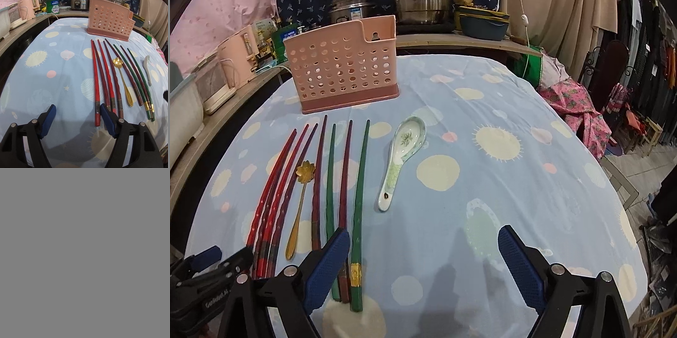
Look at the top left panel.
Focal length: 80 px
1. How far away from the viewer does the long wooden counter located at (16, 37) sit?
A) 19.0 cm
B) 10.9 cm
A)
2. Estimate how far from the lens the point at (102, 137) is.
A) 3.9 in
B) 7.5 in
A)
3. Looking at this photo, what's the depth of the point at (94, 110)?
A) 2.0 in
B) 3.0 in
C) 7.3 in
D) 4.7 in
D)
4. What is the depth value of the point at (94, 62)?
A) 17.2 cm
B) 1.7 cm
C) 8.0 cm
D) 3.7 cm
A)
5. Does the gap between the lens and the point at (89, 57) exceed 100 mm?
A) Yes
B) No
A)
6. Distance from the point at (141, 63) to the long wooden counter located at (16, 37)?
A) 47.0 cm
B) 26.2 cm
A)
